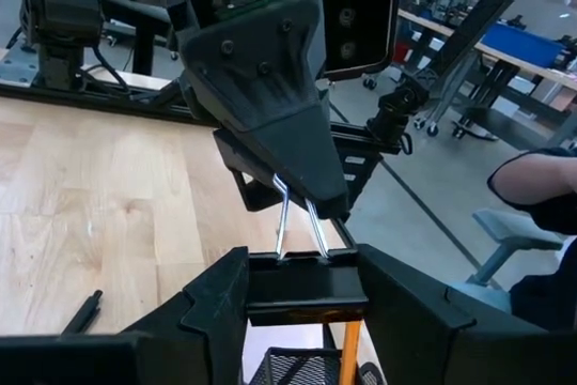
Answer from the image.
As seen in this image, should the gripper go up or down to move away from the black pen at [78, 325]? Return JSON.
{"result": "up"}
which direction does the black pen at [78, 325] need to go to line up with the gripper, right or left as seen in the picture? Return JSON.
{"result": "right"}
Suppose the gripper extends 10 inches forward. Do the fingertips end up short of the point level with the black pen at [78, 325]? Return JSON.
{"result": false}
